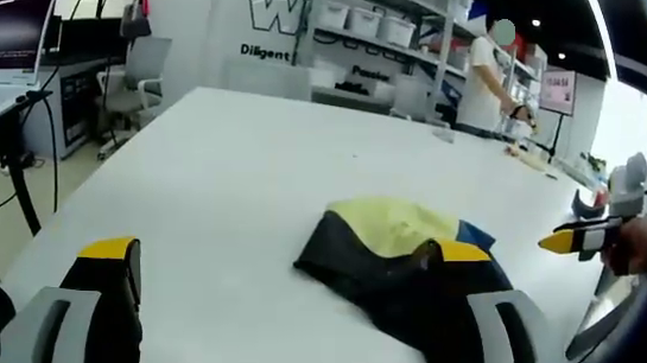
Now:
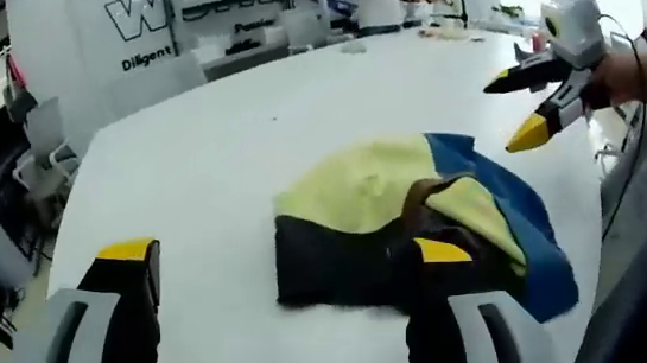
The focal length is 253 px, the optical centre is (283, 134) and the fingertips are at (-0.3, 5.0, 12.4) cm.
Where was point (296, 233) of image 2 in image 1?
[334, 226]
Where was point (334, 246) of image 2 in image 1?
[354, 249]
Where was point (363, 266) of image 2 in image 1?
[365, 273]
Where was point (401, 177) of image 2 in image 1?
[425, 233]
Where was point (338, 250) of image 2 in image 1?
[355, 253]
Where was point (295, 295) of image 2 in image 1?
[310, 264]
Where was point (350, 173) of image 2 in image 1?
[391, 214]
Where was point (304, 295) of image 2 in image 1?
[316, 268]
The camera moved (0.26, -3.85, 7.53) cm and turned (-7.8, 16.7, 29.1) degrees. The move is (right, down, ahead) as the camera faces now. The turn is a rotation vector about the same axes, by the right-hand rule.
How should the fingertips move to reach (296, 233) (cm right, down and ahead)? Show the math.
In image 1: (334, 226)
Lens distortion: small
Corrected for the turn = (334, 226) rotated by (7.8, -16.7, -29.1) degrees = (289, 171)
Shift in y = 171 − 233 = -62 px
Pixels from centre = 171 − 134 = 37 px
Depth = (focal length × move down − pixels from centre × move ahead) / shift = (253 × (-3.85) − 37 × 7.53) / (-62) = (-974.05 − 278.61) / (-62) = -1252.66 / (-62) = 20.2 cm
Right of the camera ≈ 1.1 cm
Down from the camera ≈ 8.4 cm
Offset = (right, down, depth) − fingertips = (1.1, 8.4, 20.2) − (-0.3, 5.0, 12.4) = (1.4, 3.4, 7.8) cm
Would closing now pinch that exact spot? no
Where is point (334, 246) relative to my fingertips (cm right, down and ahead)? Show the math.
In image 1: (354, 249)
Lens distortion: significant, but it mostly cancels in the depth
Corrected for the turn = (354, 249) rotated by (7.8, -16.7, -29.1) degrees = (314, 179)
Shift in y = 179 − 246 = -67 px
Pixels from centre = 179 − 134 = 45 px
Depth = (focal length × move down − pixels from centre × move ahead) / shift = (253 × (-3.85) − 45 × 7.53) / (-67) = (-974.05 − 338.85) / (-67) = -1312.9 / (-67) = 19.6 cm
Right of the camera ≈ 4.3 cm
Down from the camera ≈ 9.5 cm
Offset = (right, down, depth) − fingertips = (4.3, 9.5, 19.6) − (-0.3, 5.0, 12.4) = (4.6, 4.5, 7.2) cm
Would closing now pinch that exact spot? no
